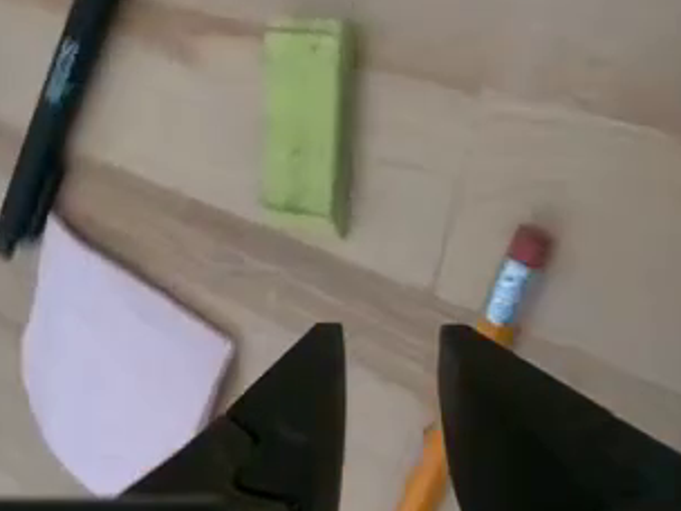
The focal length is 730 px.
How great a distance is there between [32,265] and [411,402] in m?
0.140

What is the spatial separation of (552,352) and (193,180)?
0.328ft

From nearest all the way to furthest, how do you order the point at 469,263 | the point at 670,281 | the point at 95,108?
the point at 670,281, the point at 469,263, the point at 95,108

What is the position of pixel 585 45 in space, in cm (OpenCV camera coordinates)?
(4.5, -3.8, 13.2)

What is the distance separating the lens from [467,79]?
0.145 metres

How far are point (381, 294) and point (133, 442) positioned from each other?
0.348 ft

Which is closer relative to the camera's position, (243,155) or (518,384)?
(518,384)

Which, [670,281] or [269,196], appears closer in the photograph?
[670,281]

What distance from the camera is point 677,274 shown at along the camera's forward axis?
0.445ft

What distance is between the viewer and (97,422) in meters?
0.236

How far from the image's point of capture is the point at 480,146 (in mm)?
148

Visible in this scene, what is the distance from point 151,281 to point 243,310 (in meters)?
0.034

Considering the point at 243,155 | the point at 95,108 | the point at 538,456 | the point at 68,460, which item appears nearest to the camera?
the point at 538,456

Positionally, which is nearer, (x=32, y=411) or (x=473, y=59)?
(x=473, y=59)

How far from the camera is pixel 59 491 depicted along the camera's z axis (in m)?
0.272

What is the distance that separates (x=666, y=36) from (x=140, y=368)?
0.542 feet

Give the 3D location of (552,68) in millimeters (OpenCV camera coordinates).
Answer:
(40, -35, 136)

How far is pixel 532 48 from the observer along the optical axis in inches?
5.39

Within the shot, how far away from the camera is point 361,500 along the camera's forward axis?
0.635 ft

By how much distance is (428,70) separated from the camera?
14.9 centimetres

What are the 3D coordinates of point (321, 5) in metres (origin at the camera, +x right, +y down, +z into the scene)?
(-0.004, -0.055, 0.157)

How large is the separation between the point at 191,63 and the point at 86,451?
0.139 meters

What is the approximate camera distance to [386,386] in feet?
0.586
